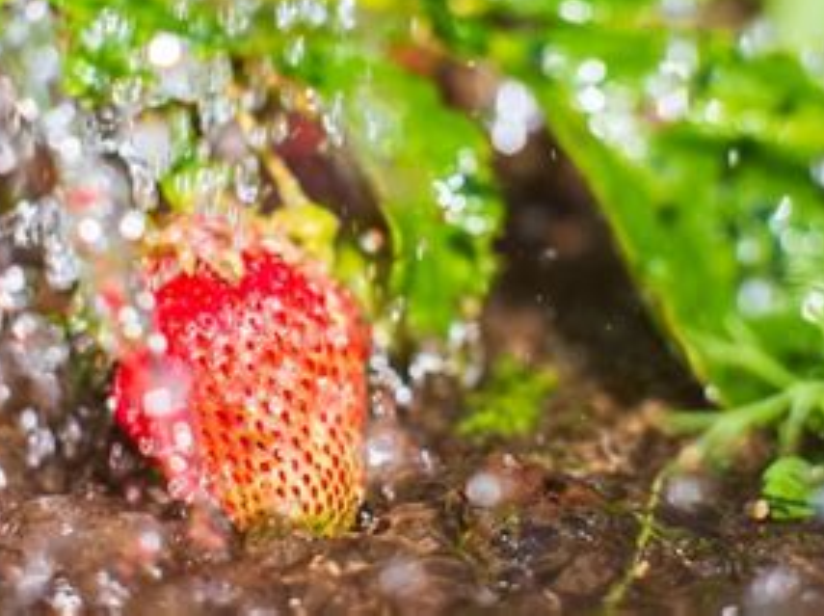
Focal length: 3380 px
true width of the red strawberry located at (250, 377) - 31 mm
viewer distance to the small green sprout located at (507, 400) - 455 mm
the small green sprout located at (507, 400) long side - 15 mm
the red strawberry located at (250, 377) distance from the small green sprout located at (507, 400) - 67 mm
